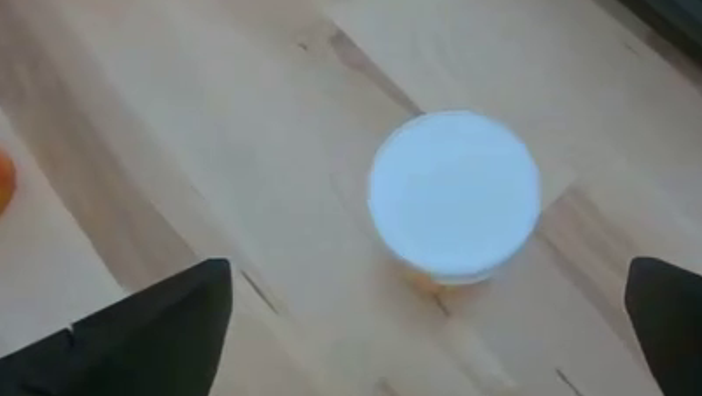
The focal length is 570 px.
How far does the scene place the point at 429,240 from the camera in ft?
0.471

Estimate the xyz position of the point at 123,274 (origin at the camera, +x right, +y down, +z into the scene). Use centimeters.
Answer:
(-8.7, 2.9, 22.0)

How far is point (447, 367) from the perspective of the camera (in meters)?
0.197

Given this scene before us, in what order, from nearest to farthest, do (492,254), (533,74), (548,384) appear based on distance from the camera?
(492,254) < (548,384) < (533,74)

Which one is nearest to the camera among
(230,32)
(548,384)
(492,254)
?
(492,254)

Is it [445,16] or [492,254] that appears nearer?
[492,254]

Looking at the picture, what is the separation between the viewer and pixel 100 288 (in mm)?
219

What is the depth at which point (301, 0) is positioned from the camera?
24.8cm

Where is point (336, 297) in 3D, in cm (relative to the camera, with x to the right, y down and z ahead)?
(-0.5, 3.6, 20.8)

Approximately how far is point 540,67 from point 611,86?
0.097 ft

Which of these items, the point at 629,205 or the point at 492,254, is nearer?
the point at 492,254

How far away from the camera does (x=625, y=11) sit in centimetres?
23.0

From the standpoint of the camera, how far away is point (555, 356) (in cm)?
19.3

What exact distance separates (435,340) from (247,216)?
0.279 ft

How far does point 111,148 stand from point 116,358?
0.184 meters

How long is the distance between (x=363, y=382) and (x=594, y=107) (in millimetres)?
138

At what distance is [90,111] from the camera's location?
0.243 m

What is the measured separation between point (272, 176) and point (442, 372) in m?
0.098

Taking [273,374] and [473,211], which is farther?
[273,374]

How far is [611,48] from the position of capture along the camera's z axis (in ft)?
0.740

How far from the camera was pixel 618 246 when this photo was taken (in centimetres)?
20.2

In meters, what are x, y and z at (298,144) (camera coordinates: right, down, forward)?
(-0.021, -0.022, 0.228)

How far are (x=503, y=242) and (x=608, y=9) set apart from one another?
147 millimetres
